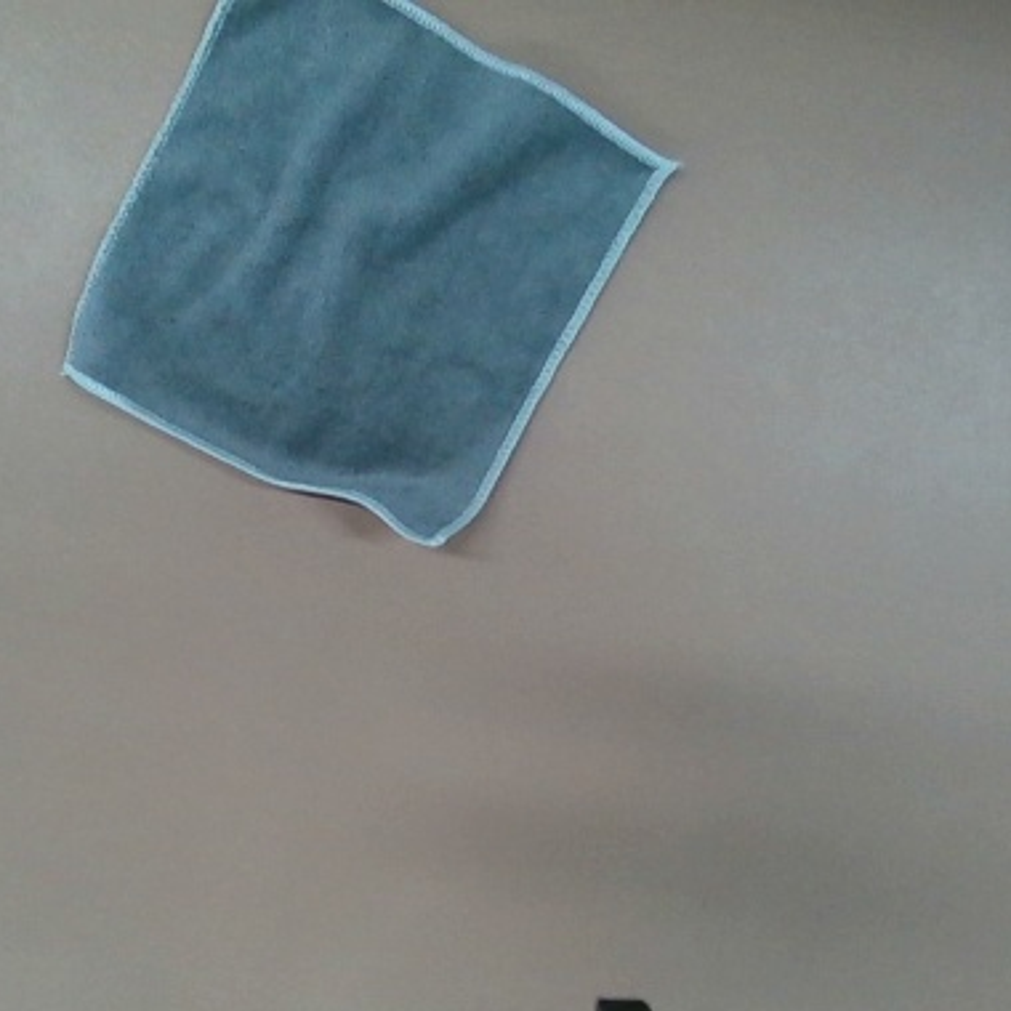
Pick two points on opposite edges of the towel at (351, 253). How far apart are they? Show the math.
Real span ~ 22.9 cm
Endpoints: (154, 143), (558, 370)
Span in pixels = sqrt((558 - 154)**2 + (370 - 143)**2) = 463 px
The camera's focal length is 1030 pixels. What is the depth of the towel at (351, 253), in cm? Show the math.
Depth = focal length * real span / span in pixels = 1030 * 22.9 / 463 = 50.9 cm
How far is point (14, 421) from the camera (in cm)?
53.3
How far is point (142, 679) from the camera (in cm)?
56.5
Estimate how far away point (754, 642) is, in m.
0.56
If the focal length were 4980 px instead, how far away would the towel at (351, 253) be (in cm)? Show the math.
Depth = focal length * real span / span in pixels = 4980 * 22.9 / 463 = 246.3 cm
